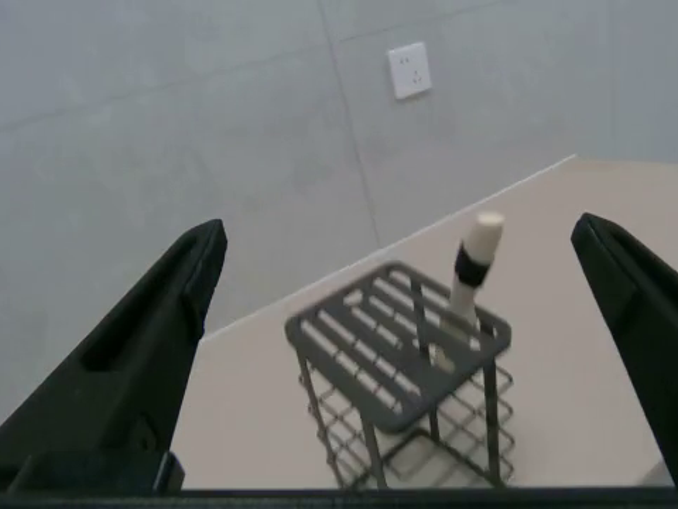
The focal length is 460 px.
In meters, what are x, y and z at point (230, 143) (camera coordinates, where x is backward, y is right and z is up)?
(-0.727, -0.167, 0.171)

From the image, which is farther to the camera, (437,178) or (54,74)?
(437,178)

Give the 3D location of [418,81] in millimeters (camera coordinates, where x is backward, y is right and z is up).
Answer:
(-870, 151, 328)

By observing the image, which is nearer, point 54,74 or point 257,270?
point 54,74

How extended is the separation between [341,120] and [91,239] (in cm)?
43.6

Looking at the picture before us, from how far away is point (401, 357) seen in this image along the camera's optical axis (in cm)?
29.3

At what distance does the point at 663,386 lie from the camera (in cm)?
8.6

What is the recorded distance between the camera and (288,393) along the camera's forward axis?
1.970ft

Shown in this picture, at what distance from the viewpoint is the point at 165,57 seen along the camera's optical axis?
657 mm

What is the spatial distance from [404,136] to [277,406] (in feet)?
1.82

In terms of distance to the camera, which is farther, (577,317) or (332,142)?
(332,142)

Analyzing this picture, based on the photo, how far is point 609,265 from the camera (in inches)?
4.13

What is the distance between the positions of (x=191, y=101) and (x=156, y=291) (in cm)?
65.3

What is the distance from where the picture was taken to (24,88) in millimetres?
589

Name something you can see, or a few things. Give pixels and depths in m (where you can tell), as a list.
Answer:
- rack [372,340]: 0.313 m
- socket [408,69]: 0.853 m
- utensil [475,269]

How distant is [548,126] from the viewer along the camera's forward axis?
108.6 cm

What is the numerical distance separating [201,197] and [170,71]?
18.1 centimetres

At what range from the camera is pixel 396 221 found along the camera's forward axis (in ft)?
3.04
